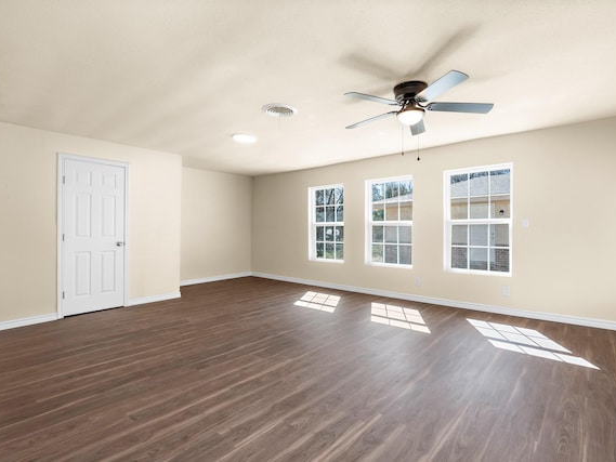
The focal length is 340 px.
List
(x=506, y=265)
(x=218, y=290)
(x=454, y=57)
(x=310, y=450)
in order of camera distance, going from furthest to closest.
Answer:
(x=218, y=290), (x=506, y=265), (x=454, y=57), (x=310, y=450)

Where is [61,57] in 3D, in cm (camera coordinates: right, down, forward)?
(-185, -130, 259)

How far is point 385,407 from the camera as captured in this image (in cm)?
223

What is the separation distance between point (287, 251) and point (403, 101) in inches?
196

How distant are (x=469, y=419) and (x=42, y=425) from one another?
263 centimetres

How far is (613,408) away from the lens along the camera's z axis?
2.16 metres

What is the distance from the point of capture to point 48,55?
8.42 feet

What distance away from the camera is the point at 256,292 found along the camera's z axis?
20.3 ft

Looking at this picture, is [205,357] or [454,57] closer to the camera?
[454,57]

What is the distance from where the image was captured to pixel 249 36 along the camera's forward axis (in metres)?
2.24

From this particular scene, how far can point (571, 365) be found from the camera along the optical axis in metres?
2.84

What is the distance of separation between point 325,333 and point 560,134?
378cm

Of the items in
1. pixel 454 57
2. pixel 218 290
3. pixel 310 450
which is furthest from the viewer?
pixel 218 290

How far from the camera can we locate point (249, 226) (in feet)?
27.1

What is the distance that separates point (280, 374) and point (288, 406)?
50 centimetres

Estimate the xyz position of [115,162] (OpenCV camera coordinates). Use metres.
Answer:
(-2.83, -1.01, 5.05)

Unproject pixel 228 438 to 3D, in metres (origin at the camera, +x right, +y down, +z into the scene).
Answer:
(-0.45, 1.18, 1.93)

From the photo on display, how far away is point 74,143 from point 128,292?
2243 mm

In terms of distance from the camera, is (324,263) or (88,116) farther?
(324,263)

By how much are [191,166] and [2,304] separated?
3727mm

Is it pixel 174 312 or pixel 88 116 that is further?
pixel 174 312

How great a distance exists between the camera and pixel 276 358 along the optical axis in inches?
122

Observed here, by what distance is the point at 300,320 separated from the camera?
4326mm
